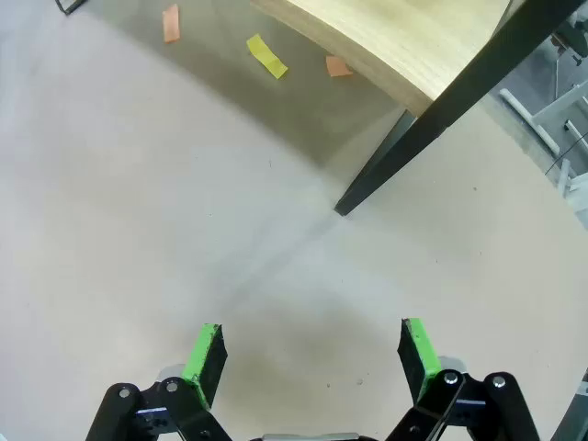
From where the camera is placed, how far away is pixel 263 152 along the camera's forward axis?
0.272 m

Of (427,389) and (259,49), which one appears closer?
(427,389)

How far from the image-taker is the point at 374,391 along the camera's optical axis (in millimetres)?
240

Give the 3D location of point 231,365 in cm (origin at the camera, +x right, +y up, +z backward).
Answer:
(-4.0, -10.5, -24.5)

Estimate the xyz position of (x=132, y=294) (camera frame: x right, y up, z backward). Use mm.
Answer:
(-124, -53, -254)

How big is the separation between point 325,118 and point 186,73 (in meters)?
0.140

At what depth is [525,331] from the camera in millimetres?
242

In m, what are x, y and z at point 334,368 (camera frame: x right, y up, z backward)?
(0.040, -0.108, -0.243)

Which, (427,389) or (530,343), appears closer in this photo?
(427,389)

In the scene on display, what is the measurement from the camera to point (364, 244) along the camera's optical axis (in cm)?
25.9

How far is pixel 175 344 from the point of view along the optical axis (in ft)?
0.811

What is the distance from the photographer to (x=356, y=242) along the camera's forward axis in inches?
10.20

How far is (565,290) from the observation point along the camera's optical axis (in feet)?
0.805

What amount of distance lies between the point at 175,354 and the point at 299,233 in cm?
13.8

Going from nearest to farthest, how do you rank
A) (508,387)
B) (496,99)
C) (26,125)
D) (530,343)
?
(508,387), (530,343), (26,125), (496,99)

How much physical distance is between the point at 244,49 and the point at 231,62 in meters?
0.021

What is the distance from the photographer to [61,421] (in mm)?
233

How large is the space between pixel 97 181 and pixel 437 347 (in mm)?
327

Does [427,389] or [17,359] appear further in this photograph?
[17,359]

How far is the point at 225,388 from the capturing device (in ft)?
0.792

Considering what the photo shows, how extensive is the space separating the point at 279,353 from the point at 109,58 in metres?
0.336

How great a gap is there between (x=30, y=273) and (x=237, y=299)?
0.683 ft

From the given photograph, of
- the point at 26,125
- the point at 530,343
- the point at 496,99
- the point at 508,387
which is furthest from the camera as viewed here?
the point at 496,99
